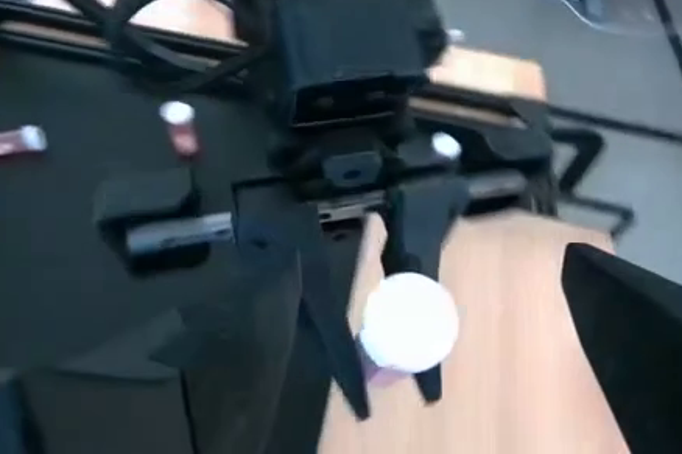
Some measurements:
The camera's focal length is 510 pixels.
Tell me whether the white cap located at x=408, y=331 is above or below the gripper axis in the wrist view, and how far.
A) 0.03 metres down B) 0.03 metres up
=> A
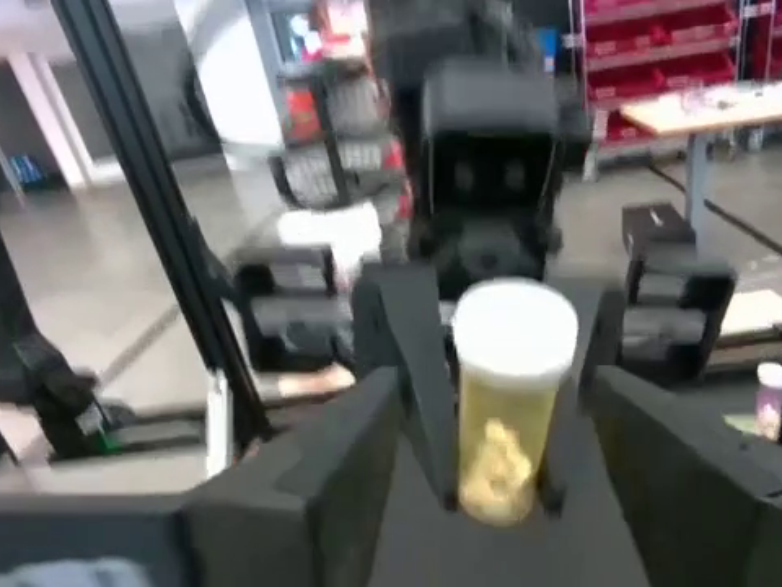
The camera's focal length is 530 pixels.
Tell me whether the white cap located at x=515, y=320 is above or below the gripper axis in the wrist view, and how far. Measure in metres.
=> 0.01 metres up
